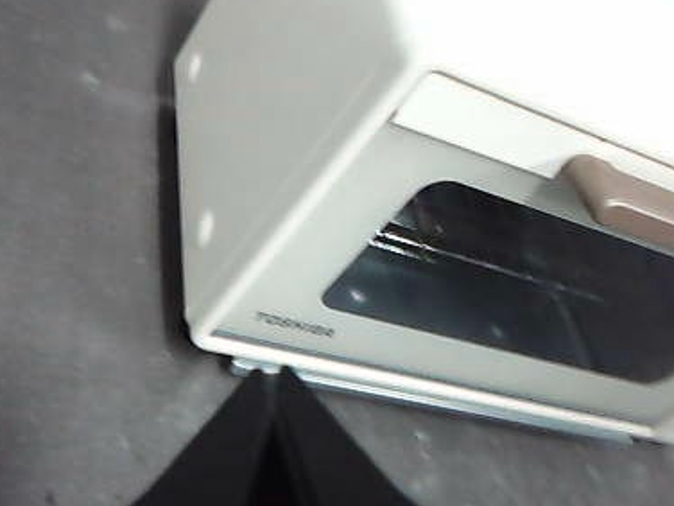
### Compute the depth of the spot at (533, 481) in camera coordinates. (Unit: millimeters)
476mm

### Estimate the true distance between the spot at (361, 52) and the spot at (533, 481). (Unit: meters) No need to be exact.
0.29m

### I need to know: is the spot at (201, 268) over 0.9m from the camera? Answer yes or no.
No

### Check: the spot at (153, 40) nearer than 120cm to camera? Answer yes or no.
Yes

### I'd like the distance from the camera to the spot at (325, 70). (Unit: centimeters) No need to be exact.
31cm

